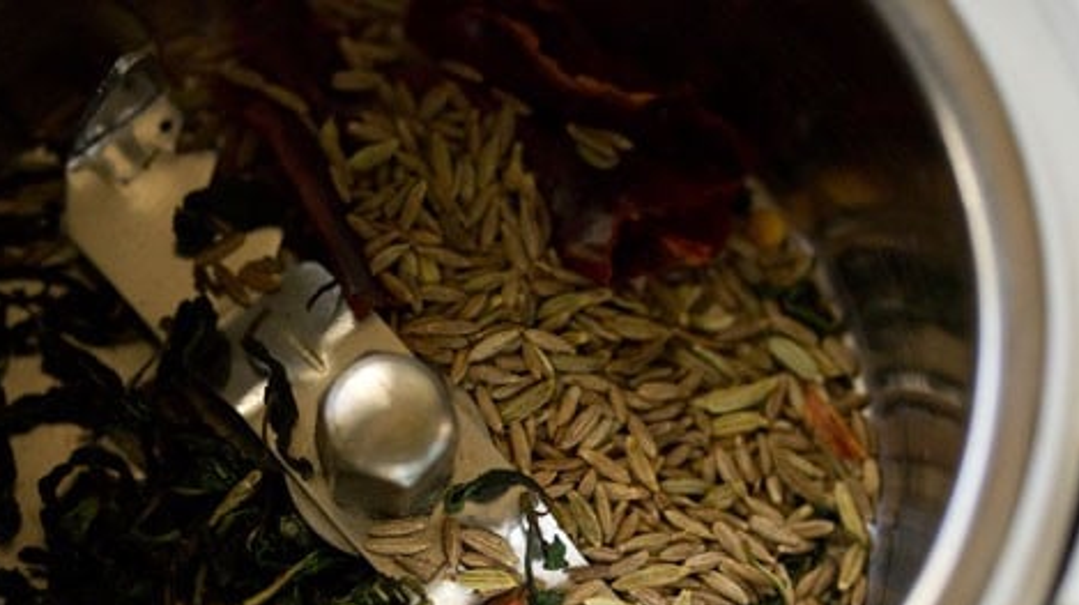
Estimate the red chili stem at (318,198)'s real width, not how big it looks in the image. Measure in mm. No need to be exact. Around 3mm.
